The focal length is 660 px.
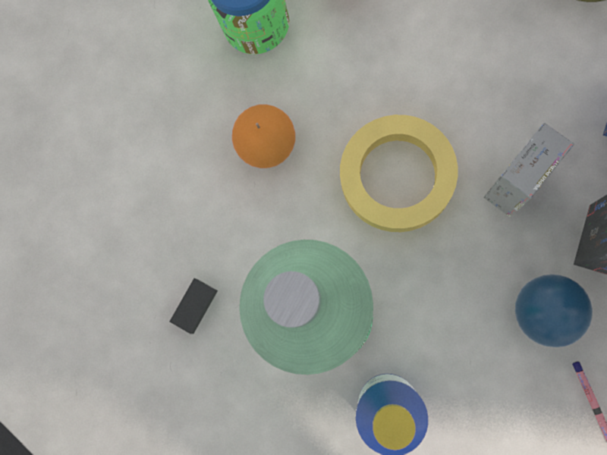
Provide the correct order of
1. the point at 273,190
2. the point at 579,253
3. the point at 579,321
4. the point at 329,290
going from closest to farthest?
the point at 329,290, the point at 579,321, the point at 579,253, the point at 273,190

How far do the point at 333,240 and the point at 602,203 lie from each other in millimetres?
255

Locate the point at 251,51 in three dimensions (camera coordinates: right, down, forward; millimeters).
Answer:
(-55, -187, 699)

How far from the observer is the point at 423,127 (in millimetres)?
656

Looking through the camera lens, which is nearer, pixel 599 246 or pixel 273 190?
pixel 599 246

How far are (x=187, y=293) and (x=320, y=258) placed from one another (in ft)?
0.948

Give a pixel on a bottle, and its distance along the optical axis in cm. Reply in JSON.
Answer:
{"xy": [391, 415], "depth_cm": 46.8}

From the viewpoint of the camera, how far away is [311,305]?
0.352 meters

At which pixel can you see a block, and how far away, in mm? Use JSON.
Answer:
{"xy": [193, 305], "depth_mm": 661}

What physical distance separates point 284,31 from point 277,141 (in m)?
0.136

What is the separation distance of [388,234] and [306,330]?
0.305 m

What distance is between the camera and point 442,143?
0.651 meters

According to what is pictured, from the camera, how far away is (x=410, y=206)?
2.113 ft

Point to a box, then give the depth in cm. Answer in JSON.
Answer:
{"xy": [529, 170], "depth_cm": 57.2}

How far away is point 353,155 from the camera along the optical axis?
0.659 m

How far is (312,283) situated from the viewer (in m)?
0.354

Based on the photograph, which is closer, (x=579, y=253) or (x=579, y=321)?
(x=579, y=321)

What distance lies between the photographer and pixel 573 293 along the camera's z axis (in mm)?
579

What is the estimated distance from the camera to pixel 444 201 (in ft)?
2.105

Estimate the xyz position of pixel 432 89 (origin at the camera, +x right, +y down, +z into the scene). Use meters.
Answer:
(0.135, -0.144, 0.686)
